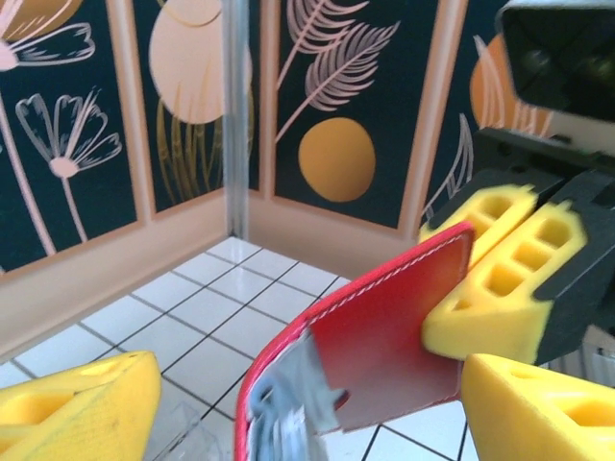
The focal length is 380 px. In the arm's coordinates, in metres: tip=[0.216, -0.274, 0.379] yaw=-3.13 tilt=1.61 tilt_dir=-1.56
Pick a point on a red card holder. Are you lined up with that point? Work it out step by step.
Red card holder: at (363, 327)
Spot straight below the gripper: below the picture
Gap right in the picture ≈ 0.016 m
Gap up in the picture ≈ 0.022 m
Picture right, in the arm's axes = (cos(yaw), sin(yaw)) = (cos(-3.13), sin(-3.13)) = (-1.000, -0.012)
Picture up, in the arm's axes = (-sin(yaw), cos(yaw)) = (0.012, -1.000)
Move = gap right * picture right + gap up * picture up = 0.016 * (-1.000, -0.012) + 0.022 * (0.012, -1.000) = (-0.016, -0.022) m
New position = tip + move = (0.216, -0.274) + (-0.016, -0.022) = (0.200, -0.296) m
Distance to move = sqrt((-0.016)^2 + (-0.022)^2) = 0.027 m
Lined up (within 0.02 m)? 0.027 >= 0.02, so no
